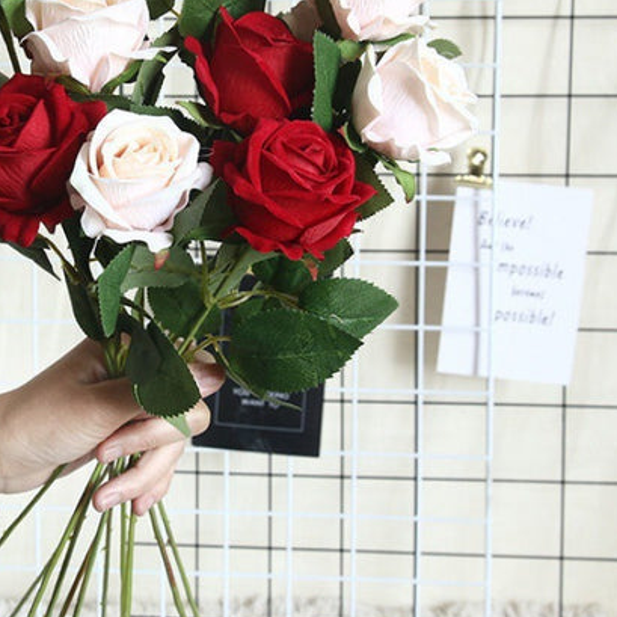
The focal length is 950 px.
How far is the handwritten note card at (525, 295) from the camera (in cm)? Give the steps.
Endpoints: (526, 183), (504, 380)
Real size ≈ 22.3 cm
Size in pixels = √((526 − 504)² + (380 − 183)²) = 198 px
Depth = focal length × real size / size in pixels = 950 × 22.3 / 198 = 107.0 cm
